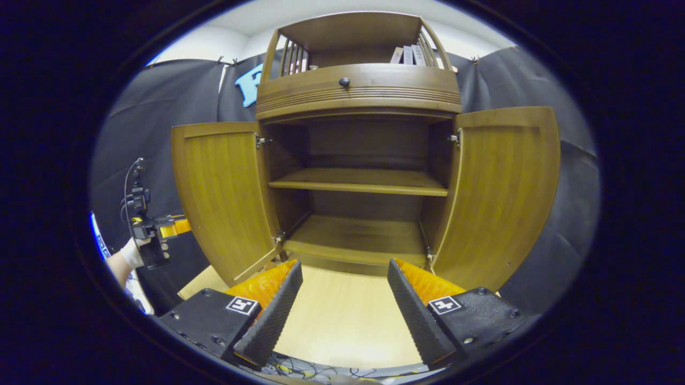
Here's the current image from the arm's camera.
Prompt: How far from the camera would you say the shoe cabinet seen at (358, 160) is?
Options: 1.670 metres | 0.496 metres | 0.743 metres | 1.114 metres
Response: 0.743 metres

Prompt: the spot at (420, 272) vs the table seen at (342, 315), which is further away
Options: the spot at (420, 272) | the table seen at (342, 315)
Response: the table seen at (342, 315)

Prompt: Depth estimate for the spot at (298, 249), please.
Options: 0.406 metres | 0.275 metres | 0.600 metres | 0.886 metres
Response: 0.600 metres

Prompt: Estimate how far the table seen at (342, 315) lies from the shoe cabinet seen at (358, 160) in the physical scene.
Options: 1.152 metres | 0.241 metres | 0.684 metres | 0.406 metres
Response: 0.684 metres

Prompt: Give me the range from the camera to the spot at (467, 181).
Options: 1.087 metres | 0.561 metres | 0.290 metres | 0.150 metres
Response: 0.290 metres

Prompt: Give me the direct distance from the spot at (401, 245) to the spot at (337, 72).
Options: 1.353 metres | 0.341 metres | 0.679 metres
Response: 0.679 metres

Prompt: Which is nearer to the camera, would you say: the spot at (337, 72) or the spot at (323, 130)?
Options: the spot at (337, 72) | the spot at (323, 130)
Response: the spot at (337, 72)

Prompt: How much distance lies between the spot at (467, 181) and the spot at (420, 272), point to point?
Options: 0.862 metres | 0.499 metres | 0.289 metres
Response: 0.289 metres

